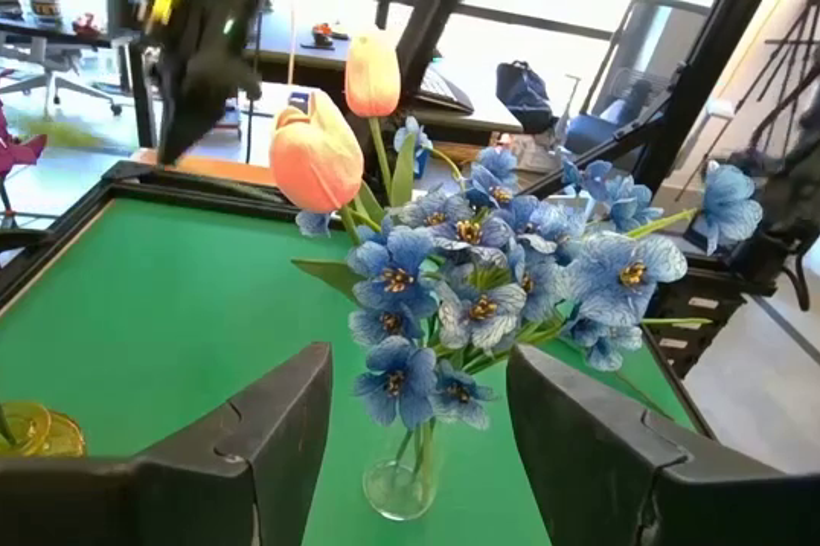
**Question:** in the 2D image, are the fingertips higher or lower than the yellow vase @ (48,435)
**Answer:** Higher.

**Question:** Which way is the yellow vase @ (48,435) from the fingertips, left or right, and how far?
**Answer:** 21.2 centimeters left.

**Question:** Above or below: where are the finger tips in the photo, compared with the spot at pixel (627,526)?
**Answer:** Above.

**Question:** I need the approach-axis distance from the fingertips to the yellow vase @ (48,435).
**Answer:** 15.1 centimeters.

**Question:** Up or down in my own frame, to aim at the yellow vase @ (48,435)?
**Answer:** Down.

